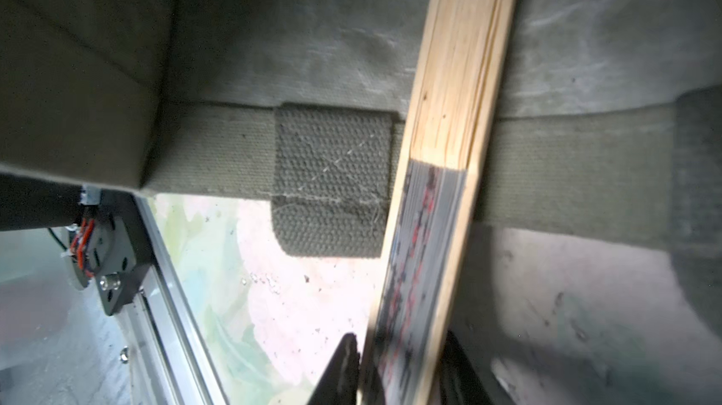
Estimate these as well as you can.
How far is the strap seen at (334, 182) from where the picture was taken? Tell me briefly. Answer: I'd estimate 8.6 cm.
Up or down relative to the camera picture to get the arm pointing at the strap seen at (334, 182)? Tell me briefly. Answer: The answer is up.
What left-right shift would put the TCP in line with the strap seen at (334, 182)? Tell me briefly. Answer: Best guess: 1.8 cm to the left.
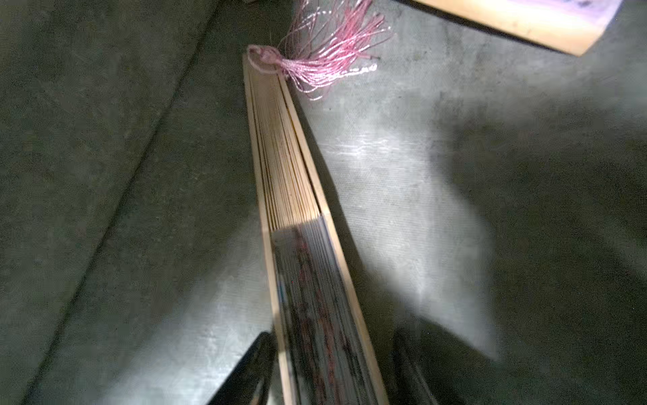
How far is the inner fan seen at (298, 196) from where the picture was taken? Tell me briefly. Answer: I'd estimate 10.3 cm.
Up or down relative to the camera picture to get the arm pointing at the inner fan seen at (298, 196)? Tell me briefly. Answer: The answer is up.
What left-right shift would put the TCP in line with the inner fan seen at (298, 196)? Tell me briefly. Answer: Best guess: 1.3 cm to the left.
